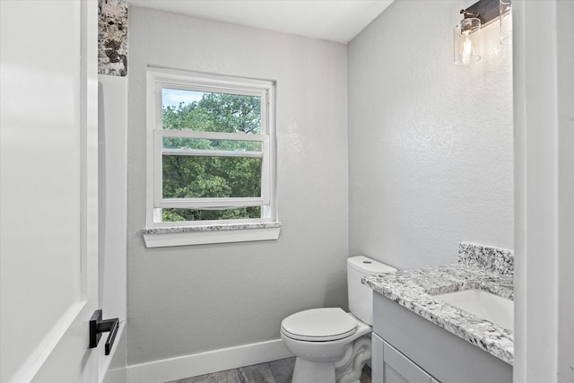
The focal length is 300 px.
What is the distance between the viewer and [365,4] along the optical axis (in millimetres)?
1882

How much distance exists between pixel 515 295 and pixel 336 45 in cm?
238

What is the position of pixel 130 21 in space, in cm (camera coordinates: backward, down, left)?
(-189, -108, 100)

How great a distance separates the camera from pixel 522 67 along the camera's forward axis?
1.22 ft

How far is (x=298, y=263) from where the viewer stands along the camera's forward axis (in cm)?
227

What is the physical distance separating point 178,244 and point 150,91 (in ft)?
3.42

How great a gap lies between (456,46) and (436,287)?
1070mm

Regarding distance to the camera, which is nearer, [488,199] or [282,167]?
[488,199]

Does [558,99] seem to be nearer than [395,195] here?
Yes

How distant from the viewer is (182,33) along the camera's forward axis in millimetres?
1995

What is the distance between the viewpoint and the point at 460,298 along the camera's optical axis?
3.59ft

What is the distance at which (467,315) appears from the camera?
845mm

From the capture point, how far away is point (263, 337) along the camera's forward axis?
2.17 meters

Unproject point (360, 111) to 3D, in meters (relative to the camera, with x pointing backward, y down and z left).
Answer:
(-2.23, -0.60, -0.55)

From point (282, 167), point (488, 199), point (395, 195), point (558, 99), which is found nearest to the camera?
point (558, 99)

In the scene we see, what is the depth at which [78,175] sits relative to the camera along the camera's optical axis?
0.60 m

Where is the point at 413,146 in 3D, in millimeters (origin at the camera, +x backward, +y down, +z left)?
(-1712, -259, -733)

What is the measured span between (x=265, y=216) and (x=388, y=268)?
96 centimetres

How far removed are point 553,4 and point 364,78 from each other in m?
1.95

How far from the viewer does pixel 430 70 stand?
159 centimetres

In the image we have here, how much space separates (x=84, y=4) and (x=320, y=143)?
5.99 feet

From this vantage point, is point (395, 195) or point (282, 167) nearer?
point (395, 195)

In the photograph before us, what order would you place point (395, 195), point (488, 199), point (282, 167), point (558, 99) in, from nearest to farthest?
1. point (558, 99)
2. point (488, 199)
3. point (395, 195)
4. point (282, 167)
